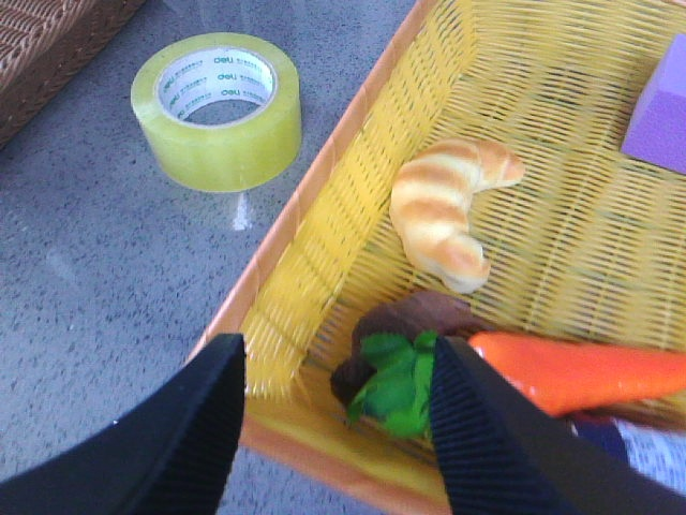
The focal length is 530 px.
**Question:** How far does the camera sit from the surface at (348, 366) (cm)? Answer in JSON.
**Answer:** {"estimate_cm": 26}

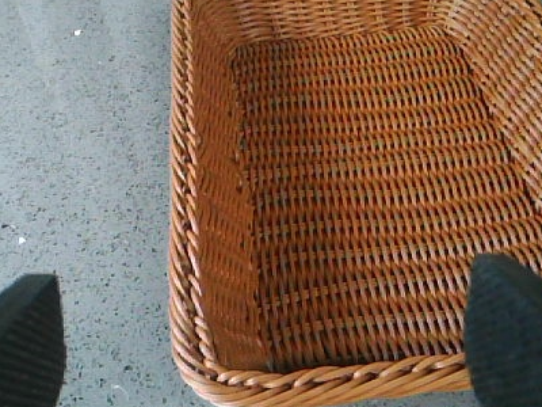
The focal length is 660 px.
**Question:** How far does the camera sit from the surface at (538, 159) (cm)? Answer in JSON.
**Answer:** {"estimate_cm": 39}

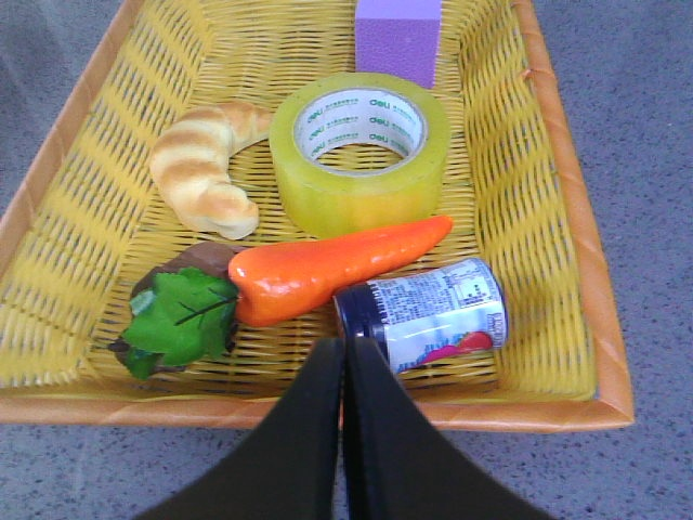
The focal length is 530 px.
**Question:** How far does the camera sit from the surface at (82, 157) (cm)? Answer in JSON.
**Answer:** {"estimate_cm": 31}

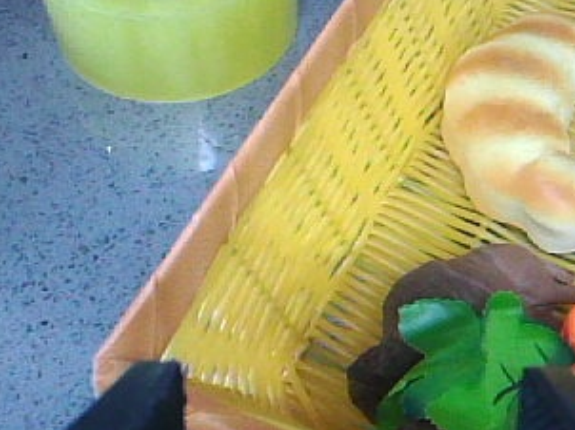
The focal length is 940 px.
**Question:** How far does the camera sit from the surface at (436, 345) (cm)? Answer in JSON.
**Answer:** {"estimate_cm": 27}

